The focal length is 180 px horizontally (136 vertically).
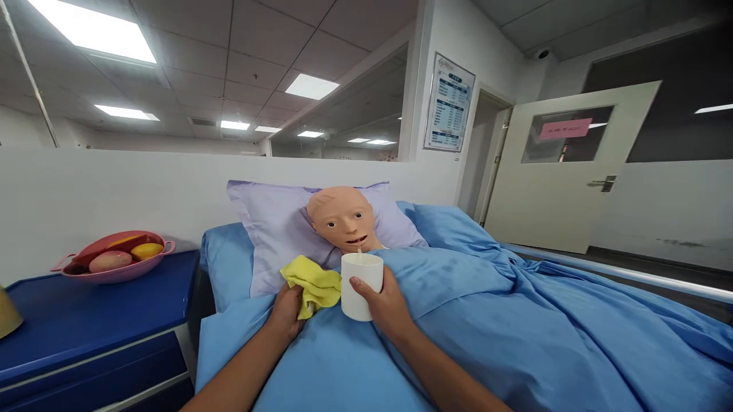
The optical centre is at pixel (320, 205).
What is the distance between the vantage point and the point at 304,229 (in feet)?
1.527

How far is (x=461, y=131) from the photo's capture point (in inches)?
60.02

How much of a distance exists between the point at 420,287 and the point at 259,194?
18.23 inches

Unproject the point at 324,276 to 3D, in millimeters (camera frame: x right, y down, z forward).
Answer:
(7, 184, 349)

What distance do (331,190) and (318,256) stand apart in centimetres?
22.0

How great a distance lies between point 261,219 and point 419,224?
1.961 ft

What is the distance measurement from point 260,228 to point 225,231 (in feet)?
0.441

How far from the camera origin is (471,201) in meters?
2.588

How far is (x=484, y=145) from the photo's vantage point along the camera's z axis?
86.89 inches

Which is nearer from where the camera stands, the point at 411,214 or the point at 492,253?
the point at 492,253

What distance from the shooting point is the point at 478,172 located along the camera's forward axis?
250.7 centimetres

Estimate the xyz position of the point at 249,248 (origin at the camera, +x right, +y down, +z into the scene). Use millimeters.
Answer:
(-191, 151, 473)

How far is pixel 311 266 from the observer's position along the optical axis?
37.1 centimetres

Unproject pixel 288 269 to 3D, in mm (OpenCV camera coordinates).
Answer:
(-68, 177, 370)

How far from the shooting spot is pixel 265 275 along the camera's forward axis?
40.4 cm

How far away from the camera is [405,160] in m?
1.373

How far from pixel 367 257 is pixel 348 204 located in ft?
0.565

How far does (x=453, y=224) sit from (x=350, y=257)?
532 mm

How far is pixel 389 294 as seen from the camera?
27.1 centimetres
